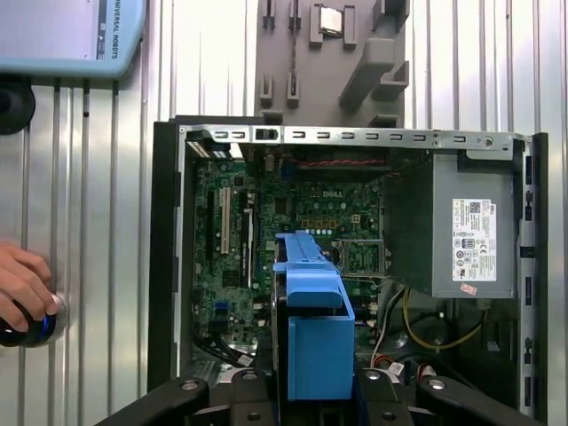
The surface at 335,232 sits 468 mm from the camera.
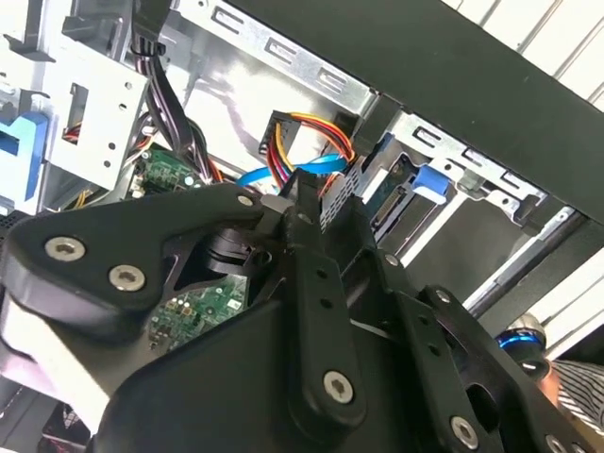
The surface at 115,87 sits 158 mm from the camera.
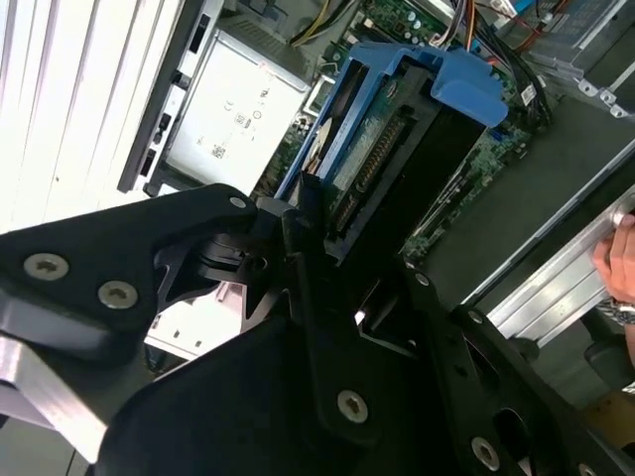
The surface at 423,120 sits 101 mm from the camera.
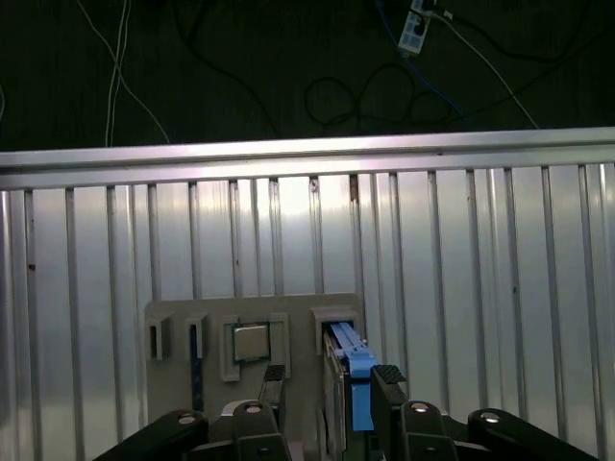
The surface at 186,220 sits 375 mm from the camera.
